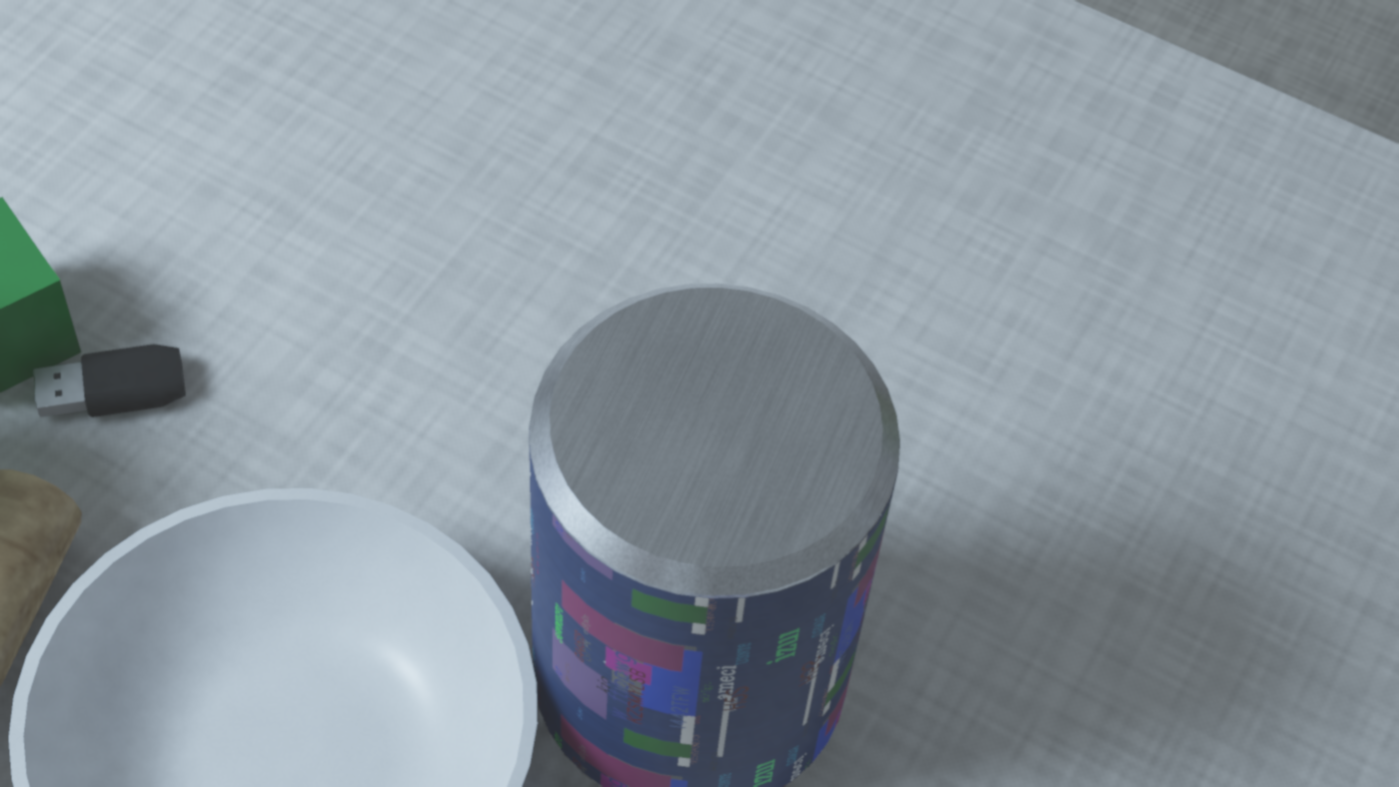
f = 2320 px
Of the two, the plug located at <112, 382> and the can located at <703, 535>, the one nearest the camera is the can.
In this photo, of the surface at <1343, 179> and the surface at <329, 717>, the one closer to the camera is the surface at <329, 717>.
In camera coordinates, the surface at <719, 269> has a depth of 62cm.
